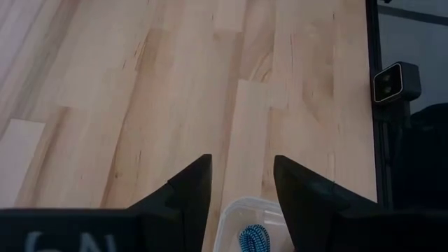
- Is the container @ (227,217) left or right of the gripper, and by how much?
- Left 0.008 meters.
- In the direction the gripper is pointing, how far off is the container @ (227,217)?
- Roughly 0.120 meters.
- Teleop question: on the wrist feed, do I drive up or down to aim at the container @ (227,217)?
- Down.
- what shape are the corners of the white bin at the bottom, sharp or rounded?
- rounded
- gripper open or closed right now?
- The gripper is open, with a gap between its two black fingers.
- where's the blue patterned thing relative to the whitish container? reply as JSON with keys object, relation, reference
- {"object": "blue patterned item", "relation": "in", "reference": "whitish container"}
